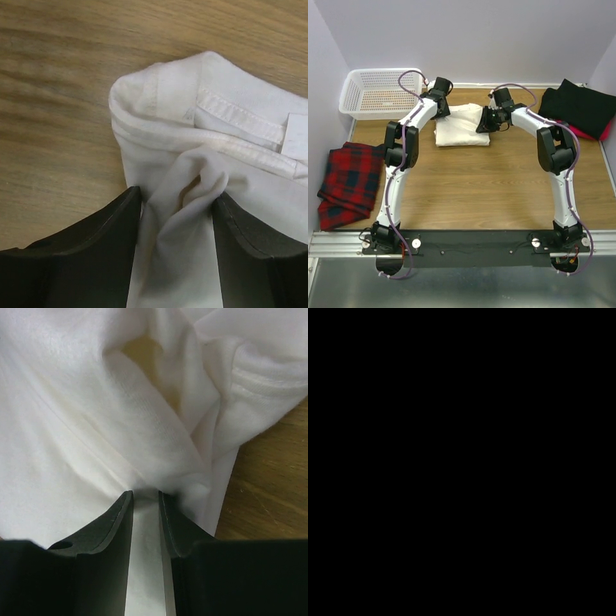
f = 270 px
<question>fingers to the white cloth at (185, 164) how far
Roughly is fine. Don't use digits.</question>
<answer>Two centimetres</answer>
